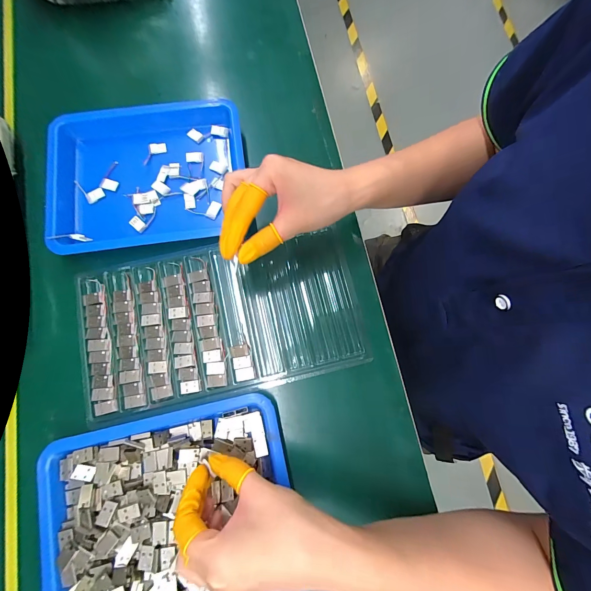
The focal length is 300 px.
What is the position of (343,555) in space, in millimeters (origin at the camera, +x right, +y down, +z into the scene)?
(32, 173, 200)

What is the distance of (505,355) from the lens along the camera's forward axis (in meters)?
0.195

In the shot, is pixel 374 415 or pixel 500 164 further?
pixel 374 415

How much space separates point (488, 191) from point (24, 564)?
0.541 m

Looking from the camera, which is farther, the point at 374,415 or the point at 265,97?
the point at 265,97

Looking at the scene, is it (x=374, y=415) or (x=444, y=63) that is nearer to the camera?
(x=374, y=415)

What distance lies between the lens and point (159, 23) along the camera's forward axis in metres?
0.440

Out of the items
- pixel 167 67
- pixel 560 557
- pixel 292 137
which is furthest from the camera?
pixel 167 67

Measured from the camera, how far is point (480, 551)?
9.03 inches

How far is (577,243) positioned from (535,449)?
13.0cm

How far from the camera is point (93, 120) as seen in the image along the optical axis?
0.354 m

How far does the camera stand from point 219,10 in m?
0.418

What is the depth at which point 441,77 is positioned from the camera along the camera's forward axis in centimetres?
154.2

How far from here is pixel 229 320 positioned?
1.055ft

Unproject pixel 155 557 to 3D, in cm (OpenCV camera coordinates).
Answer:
(-12.0, 22.6, 25.8)

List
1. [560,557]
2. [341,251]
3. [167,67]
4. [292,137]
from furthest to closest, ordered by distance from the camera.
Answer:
[167,67], [292,137], [341,251], [560,557]

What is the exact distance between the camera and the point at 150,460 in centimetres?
28.3

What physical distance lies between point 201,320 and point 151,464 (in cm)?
14.2

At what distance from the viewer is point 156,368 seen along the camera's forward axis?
1.006 feet

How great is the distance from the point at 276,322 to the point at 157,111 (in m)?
0.285

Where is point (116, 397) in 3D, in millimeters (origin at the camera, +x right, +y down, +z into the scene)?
(-180, 103, 300)

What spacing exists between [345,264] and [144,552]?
12.99 inches

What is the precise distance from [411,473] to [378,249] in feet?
1.151
